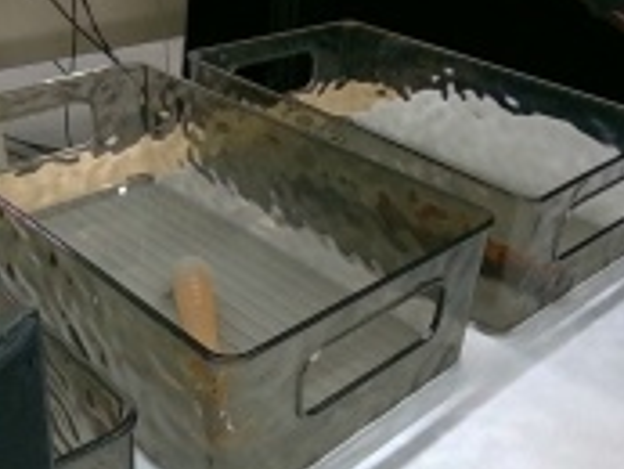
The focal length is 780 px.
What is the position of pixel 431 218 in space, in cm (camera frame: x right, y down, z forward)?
(5.3, -0.7, 35.5)

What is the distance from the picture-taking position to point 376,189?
1.226 ft

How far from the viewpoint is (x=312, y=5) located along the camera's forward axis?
4.697 feet

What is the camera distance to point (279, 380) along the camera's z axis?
0.259 metres

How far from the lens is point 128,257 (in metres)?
0.428

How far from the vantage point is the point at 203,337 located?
0.351 metres

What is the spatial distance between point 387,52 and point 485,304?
10.11 inches

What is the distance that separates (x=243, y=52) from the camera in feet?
1.734

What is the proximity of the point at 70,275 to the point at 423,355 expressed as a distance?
5.86 inches

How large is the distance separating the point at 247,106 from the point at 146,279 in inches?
4.22

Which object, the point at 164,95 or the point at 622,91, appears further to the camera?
the point at 622,91

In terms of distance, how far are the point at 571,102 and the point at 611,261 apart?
4.06 inches

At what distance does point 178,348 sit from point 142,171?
277 millimetres

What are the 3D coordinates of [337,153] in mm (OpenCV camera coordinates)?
(12, -39, 385)

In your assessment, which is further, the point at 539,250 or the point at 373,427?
the point at 539,250

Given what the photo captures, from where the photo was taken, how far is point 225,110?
17.32 inches

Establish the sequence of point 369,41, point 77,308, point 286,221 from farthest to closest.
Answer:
point 369,41 > point 286,221 > point 77,308

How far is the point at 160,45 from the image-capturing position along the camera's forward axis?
5.653 ft

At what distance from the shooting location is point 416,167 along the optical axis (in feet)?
1.267

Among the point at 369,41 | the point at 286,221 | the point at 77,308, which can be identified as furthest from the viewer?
the point at 369,41

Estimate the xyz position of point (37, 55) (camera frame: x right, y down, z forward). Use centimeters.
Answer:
(-55.2, -35.7, 158.4)

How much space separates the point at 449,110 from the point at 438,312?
10.14 inches

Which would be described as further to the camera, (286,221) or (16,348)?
(286,221)
